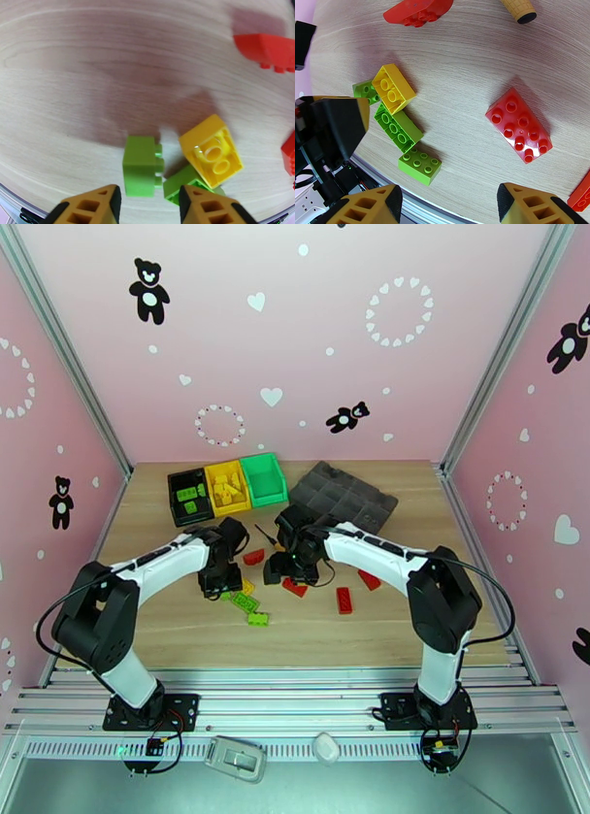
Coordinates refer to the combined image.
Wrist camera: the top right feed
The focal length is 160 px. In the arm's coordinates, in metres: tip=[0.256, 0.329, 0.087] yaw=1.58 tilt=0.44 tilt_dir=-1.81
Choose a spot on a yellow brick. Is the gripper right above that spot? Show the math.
Yellow brick: at (393, 88)
Where the gripper would land: (481, 137)
Gap right in the image: about -0.095 m
Gap up in the image: about 0.048 m
Image right, in the arm's axes = (cos(yaw), sin(yaw)) = (cos(1.58), sin(1.58)) = (-0.009, 1.000)
Image up, in the arm's axes = (-sin(yaw), cos(yaw)) = (-1.000, -0.009)
Move = gap right * image right + gap up * image up = -0.095 * (-0.009, 1.000) + 0.048 * (-1.000, -0.009) = (-0.047, -0.095) m
Target = tip + move = (0.256, 0.329) + (-0.047, -0.095) = (0.209, 0.234) m
Length of the move = sqrt((-0.047)^2 + (-0.095)^2) = 0.106 m
Lined up (within 0.02 m)? 0.106 >= 0.02, so no
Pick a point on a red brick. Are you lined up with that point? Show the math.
Red brick: at (518, 124)
Where the gripper would land: (481, 137)
Gap right in the image: about 0.034 m
Gap up in the image: about 0.031 m
Image right, in the arm's axes = (cos(yaw), sin(yaw)) = (cos(1.58), sin(1.58)) = (-0.009, 1.000)
Image up, in the arm's axes = (-sin(yaw), cos(yaw)) = (-1.000, -0.009)
Move = gap right * image right + gap up * image up = 0.034 * (-0.009, 1.000) + 0.031 * (-1.000, -0.009) = (-0.031, 0.034) m
Target = tip + move = (0.256, 0.329) + (-0.031, 0.034) = (0.225, 0.363) m
Length of the move = sqrt((-0.031)^2 + 0.034^2) = 0.046 m
Lined up (within 0.02 m)? 0.046 >= 0.02, so no
